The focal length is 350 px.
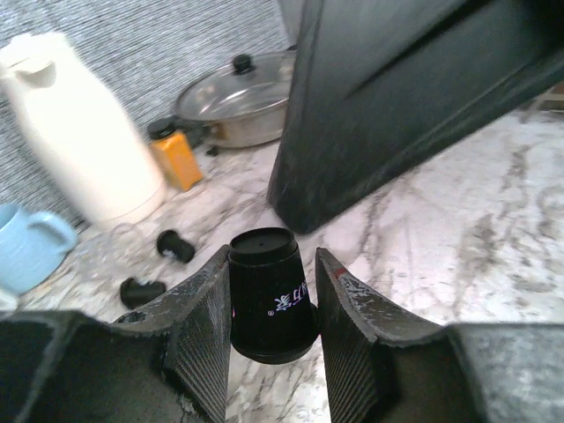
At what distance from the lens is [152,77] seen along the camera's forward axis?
62.4 cm

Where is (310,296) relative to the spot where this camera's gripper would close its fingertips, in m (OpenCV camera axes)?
(0.035, 0.066, 0.198)

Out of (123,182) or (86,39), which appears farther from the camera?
(86,39)

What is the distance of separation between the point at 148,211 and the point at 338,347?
475mm

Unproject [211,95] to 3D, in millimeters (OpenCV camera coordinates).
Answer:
(-138, -229, 671)

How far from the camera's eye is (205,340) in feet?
0.269

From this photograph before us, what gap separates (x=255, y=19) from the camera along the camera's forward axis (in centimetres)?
76.3

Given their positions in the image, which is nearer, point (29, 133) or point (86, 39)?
point (29, 133)

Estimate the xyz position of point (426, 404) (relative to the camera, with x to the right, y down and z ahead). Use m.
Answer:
(0.018, 0.024, 0.043)

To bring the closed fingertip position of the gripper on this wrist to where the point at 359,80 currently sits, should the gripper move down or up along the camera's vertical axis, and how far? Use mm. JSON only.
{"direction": "up", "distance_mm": 50}

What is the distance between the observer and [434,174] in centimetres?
44.0

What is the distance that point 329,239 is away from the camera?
0.400m

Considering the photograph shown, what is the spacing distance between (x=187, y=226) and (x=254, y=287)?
1.220 feet

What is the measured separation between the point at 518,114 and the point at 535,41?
518 mm

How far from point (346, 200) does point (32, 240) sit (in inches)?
18.89

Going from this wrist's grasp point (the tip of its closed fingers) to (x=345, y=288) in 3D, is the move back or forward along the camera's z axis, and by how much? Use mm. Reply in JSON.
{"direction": "back", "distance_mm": 52}

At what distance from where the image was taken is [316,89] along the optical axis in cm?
8.4

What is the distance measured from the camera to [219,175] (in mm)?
556

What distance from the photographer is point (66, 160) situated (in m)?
0.428

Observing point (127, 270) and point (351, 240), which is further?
point (127, 270)

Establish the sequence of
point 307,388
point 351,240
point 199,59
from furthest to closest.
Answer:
point 199,59
point 351,240
point 307,388

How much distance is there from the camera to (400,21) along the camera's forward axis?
3.08 inches

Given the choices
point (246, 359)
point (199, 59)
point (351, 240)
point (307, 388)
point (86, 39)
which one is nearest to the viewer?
point (307, 388)

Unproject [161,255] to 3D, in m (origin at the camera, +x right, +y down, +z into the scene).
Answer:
(-0.156, 0.055, 0.447)

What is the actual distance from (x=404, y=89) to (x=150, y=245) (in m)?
0.443

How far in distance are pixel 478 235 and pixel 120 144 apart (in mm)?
446

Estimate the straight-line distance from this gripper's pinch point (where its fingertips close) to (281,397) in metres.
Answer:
0.188
